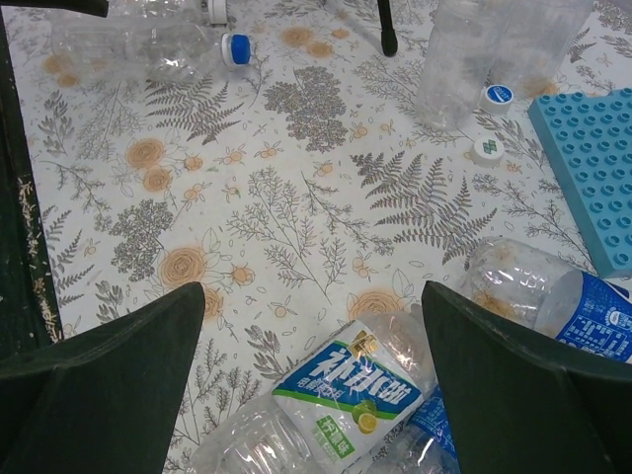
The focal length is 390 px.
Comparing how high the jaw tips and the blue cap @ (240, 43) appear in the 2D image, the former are lower.
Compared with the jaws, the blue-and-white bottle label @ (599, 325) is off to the right.
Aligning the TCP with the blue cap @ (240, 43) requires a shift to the left.
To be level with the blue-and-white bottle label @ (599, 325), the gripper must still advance 1.3 inches.
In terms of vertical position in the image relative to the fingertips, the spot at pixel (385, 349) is further down.
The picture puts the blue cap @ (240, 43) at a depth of 16.4 inches.
